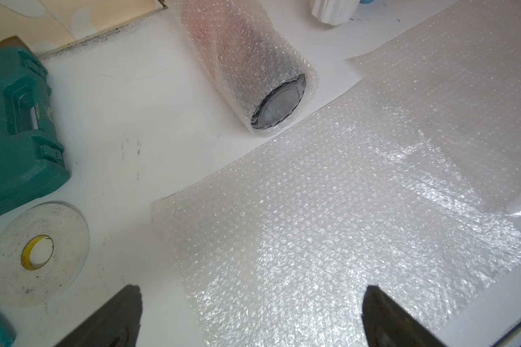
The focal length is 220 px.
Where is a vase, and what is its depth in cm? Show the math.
Position in the image: (278, 110)
Edges: (208, 73), (269, 32)
Size in pixels = √((269 - 208)² + (73 - 32)²) = 73 px
Actual size ≈ 11.1 cm
Depth = focal length · actual size / size in pixels = 220 · 11.1 / 73 = 33.5 cm
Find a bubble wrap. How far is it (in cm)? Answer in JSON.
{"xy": [237, 51], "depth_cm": 29.7}
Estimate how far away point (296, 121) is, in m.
0.363
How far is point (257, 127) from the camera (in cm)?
32.2
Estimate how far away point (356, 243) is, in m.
0.295
